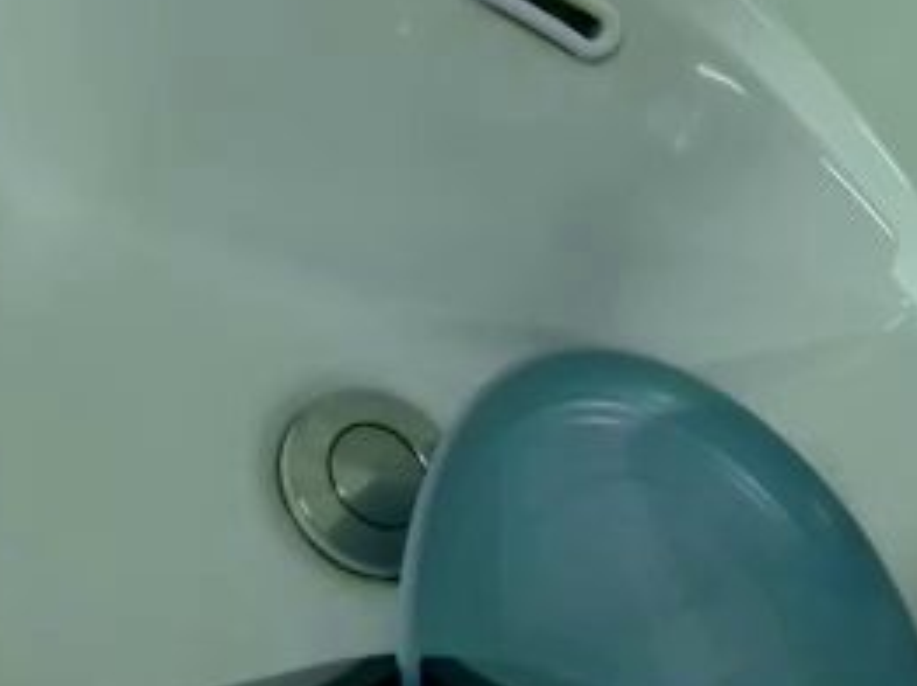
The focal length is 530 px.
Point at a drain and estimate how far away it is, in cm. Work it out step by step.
Location: (351, 456)
Endpoints: (325, 553), (375, 393)
Apparent size = √((375 − 325)² + (553 − 393)²) = 168 px
True size ≈ 5.1 cm
Depth = focal length × true size / apparent size = 530 × 5.1 / 168 = 16.1 cm
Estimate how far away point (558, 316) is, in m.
0.196
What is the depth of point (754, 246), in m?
0.189
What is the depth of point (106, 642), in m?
0.104
